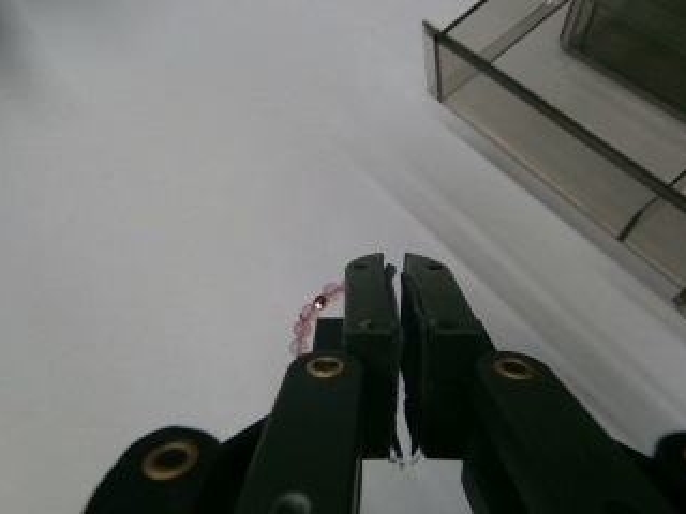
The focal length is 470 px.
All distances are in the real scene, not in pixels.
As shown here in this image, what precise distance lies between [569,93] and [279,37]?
139mm

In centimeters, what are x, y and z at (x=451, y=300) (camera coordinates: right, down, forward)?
(1.9, 0.8, 8.2)

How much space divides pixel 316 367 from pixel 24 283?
176 mm

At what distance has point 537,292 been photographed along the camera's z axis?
6.09 inches

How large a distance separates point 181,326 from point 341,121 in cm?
10.8

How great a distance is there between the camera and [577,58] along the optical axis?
19.6 centimetres

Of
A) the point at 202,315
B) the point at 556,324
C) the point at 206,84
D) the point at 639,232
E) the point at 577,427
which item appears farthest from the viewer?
the point at 206,84

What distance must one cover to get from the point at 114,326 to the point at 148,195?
5.9 centimetres

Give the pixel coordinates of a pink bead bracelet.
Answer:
[311,311]

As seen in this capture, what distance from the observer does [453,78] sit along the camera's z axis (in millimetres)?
143

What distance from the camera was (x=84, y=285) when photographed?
0.614 ft

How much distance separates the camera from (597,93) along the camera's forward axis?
0.186 metres

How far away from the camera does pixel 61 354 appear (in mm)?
175

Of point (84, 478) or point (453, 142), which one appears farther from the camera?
point (453, 142)

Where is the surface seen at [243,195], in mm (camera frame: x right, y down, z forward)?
(-41, -25, 193)

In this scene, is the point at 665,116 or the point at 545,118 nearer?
the point at 545,118

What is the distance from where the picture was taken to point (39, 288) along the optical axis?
190mm

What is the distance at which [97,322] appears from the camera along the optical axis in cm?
17.8
